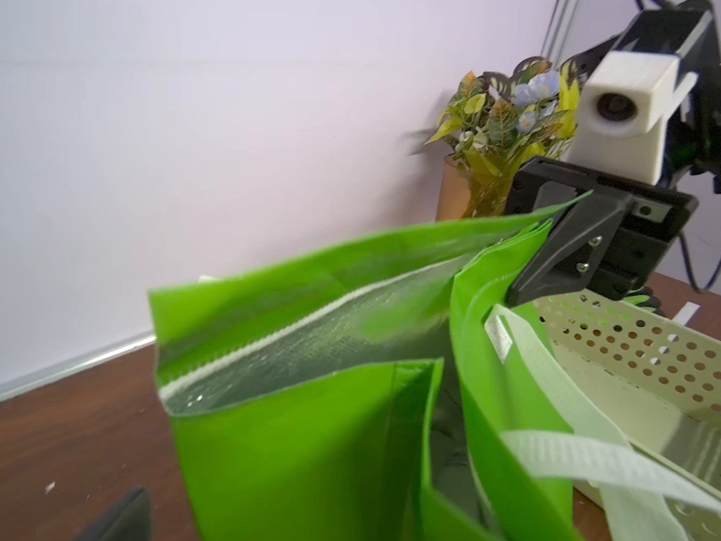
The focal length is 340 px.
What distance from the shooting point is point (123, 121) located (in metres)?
0.35

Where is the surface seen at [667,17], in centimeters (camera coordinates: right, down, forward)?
(14.4, -11.3, 19.8)

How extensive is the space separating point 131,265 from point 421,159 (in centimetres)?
53.9

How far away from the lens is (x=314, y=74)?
0.49 m

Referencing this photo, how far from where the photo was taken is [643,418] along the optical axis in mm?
417

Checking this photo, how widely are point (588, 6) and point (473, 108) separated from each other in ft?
1.30

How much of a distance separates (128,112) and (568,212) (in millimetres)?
415

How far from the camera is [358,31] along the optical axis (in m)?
0.51

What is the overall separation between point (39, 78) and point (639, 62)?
0.45 metres

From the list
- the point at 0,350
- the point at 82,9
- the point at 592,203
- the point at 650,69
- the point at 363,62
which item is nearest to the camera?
the point at 650,69

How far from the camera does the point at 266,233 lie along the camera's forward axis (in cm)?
52.4

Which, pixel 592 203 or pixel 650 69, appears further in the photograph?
pixel 592 203

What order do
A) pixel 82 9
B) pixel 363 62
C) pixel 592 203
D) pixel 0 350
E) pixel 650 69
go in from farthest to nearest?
1. pixel 363 62
2. pixel 0 350
3. pixel 82 9
4. pixel 592 203
5. pixel 650 69

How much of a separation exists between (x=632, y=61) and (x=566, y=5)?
0.76 m

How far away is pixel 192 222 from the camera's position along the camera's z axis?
439mm

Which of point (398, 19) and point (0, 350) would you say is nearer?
point (0, 350)

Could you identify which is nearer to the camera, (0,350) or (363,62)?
(0,350)

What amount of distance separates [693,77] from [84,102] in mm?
468

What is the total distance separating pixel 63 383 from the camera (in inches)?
13.53

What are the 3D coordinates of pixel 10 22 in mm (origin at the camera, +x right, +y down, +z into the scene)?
(-300, -199, 271)

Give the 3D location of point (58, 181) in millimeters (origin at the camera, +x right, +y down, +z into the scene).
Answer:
(-319, -88, 327)

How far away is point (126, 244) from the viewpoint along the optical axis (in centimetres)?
39.3

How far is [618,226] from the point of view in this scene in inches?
9.90
